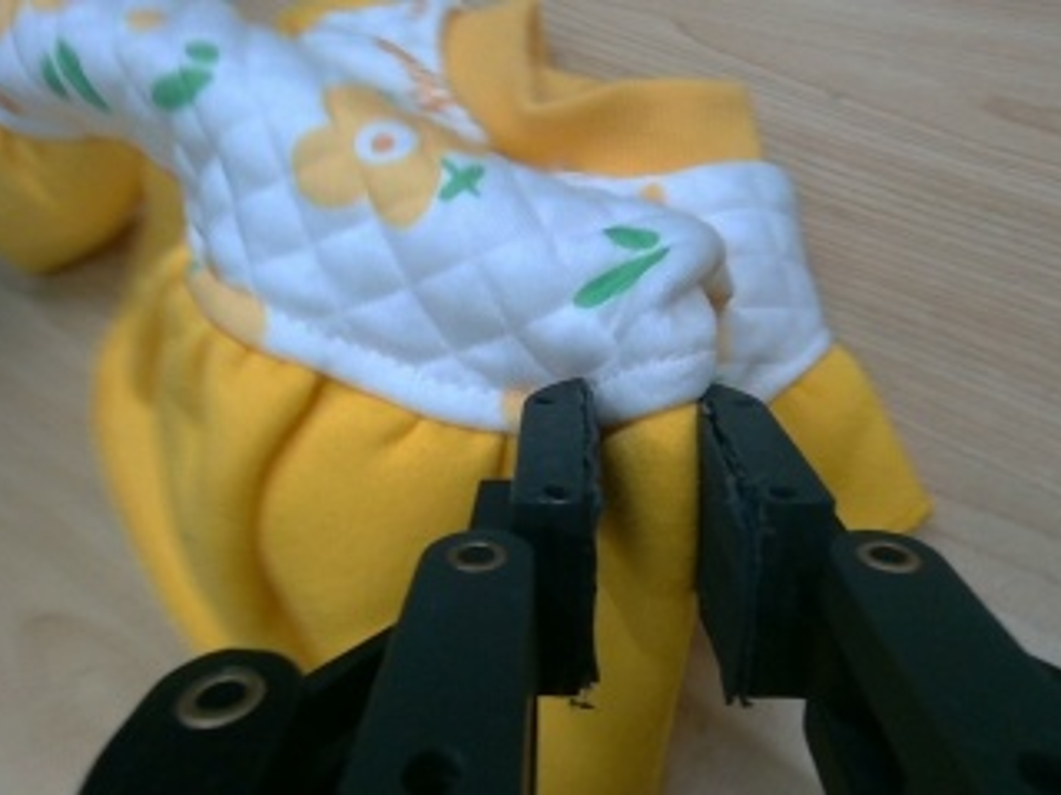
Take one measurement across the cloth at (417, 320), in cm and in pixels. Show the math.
Real span: about 15.5 cm
Endpoints: (118, 493), (750, 130)
Apparent span = sqrt((750 - 118)^2 + (493 - 130)^2) = 729 px
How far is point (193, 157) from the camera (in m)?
0.13
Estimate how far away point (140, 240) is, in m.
0.23
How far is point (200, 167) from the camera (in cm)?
12.6
